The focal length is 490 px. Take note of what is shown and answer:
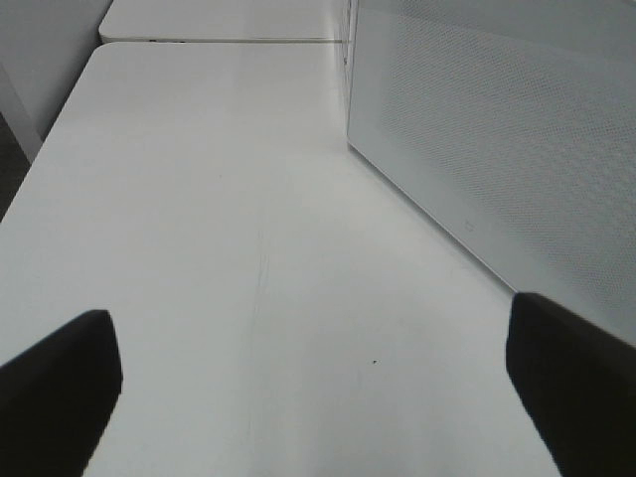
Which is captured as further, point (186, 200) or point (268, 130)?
point (268, 130)

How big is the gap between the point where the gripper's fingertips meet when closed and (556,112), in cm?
26.7

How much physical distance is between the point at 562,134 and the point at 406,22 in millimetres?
154

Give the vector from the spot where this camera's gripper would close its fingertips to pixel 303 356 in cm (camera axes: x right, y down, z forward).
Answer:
(-1.0, 8.0, 27.4)

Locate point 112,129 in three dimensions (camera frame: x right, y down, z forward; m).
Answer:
(-0.236, -0.101, 0.574)

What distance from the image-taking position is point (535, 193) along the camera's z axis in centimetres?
35.8

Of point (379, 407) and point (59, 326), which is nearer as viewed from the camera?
point (379, 407)

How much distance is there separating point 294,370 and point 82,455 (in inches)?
11.59

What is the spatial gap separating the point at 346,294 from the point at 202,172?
0.214m

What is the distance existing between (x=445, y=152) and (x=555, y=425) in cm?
33.7

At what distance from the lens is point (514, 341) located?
0.119 m

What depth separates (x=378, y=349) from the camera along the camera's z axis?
1.313ft

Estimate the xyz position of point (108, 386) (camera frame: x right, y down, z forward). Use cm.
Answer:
(-4.8, 3.9, 11.5)

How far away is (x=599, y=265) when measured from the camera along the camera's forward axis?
33.8 centimetres

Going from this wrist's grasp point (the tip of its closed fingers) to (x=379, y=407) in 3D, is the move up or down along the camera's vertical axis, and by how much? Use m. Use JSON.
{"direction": "down", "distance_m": 0.111}

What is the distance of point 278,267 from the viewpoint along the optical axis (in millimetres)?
451

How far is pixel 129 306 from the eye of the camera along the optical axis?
422 mm

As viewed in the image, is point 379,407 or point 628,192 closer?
point 628,192

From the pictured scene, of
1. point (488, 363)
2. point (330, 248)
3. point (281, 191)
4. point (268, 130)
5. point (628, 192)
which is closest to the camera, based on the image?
point (628, 192)

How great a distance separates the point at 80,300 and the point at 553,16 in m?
0.413

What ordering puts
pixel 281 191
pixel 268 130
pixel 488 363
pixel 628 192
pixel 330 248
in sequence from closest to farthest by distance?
pixel 628 192
pixel 488 363
pixel 330 248
pixel 281 191
pixel 268 130

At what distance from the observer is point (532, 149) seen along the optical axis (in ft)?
1.129

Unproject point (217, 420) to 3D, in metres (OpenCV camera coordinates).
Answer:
(-0.072, 0.149, 0.361)

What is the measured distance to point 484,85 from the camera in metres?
0.355

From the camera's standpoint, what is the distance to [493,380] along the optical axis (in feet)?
1.266

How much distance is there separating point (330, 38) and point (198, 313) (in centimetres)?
46.7

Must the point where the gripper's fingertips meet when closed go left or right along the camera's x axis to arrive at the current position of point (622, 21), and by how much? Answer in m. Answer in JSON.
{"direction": "right", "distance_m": 0.161}
